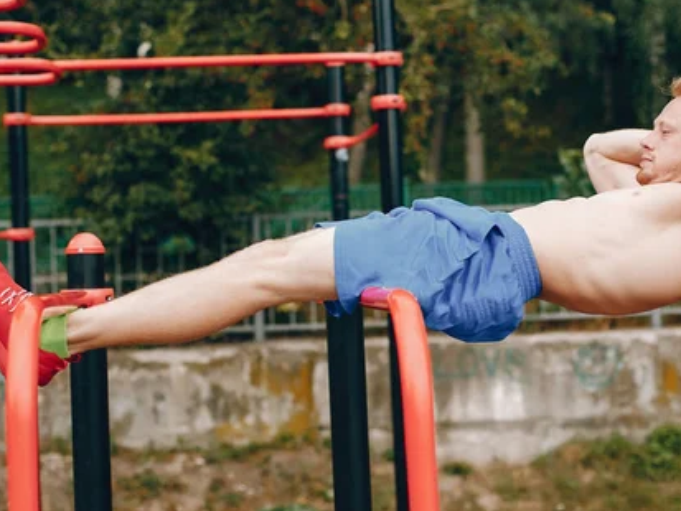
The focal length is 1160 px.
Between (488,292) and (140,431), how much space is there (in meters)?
4.10

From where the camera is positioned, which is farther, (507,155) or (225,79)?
(507,155)

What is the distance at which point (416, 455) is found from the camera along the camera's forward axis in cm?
178

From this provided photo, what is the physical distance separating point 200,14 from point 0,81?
3.82 meters

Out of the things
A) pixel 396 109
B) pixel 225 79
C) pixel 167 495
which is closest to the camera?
pixel 396 109

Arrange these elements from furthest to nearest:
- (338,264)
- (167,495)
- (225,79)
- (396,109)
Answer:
1. (225,79)
2. (167,495)
3. (396,109)
4. (338,264)

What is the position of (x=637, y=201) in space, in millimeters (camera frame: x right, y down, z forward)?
(646, -117, 2518)

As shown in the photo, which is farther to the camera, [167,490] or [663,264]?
[167,490]

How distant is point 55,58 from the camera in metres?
7.22

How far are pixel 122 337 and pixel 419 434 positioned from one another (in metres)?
0.73

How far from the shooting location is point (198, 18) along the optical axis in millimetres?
7358

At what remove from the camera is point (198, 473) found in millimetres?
6079

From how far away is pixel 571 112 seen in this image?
15877 millimetres

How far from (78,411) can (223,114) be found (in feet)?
7.44

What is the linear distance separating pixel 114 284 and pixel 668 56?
20.7 ft

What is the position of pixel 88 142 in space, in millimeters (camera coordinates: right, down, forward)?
(-1510, -676, 6976)

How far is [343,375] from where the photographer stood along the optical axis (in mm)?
3317

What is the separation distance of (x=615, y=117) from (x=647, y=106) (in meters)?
4.38

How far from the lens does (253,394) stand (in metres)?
6.24

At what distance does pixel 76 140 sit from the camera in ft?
23.1

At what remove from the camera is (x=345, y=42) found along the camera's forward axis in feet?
24.6

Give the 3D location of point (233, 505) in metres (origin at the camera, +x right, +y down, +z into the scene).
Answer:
(-0.54, 1.26, 5.90)
